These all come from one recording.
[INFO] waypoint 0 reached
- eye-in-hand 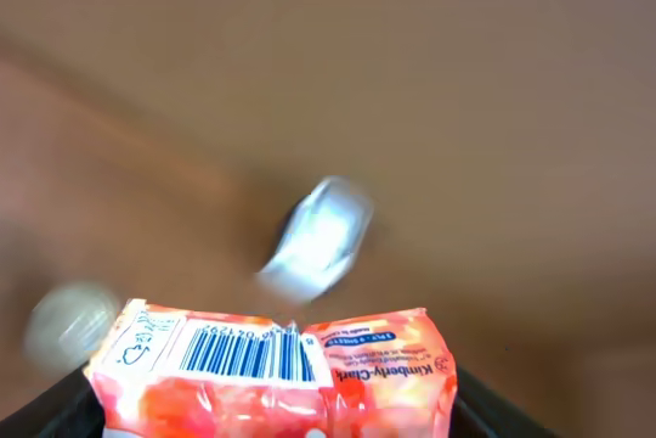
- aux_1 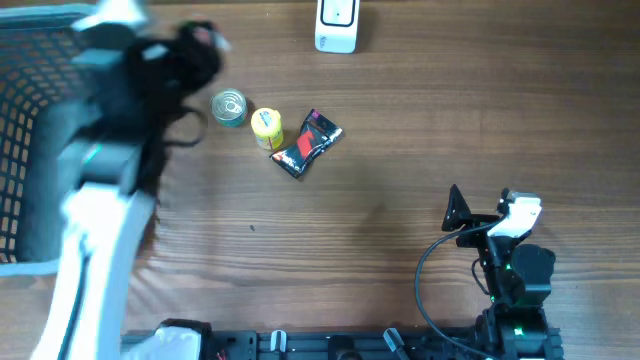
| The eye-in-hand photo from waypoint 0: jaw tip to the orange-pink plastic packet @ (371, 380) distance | 0.032 meters |
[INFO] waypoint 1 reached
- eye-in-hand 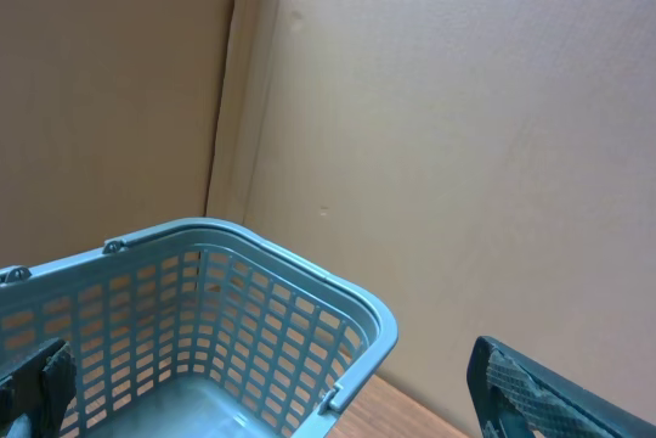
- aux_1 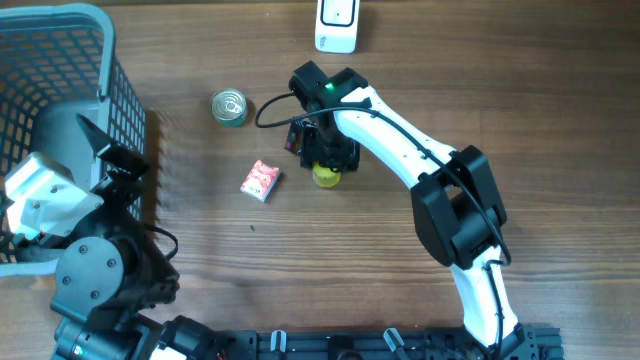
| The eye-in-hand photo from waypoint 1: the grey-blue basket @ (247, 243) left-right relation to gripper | left |
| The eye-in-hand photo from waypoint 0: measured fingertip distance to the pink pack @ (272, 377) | 0.028 meters |
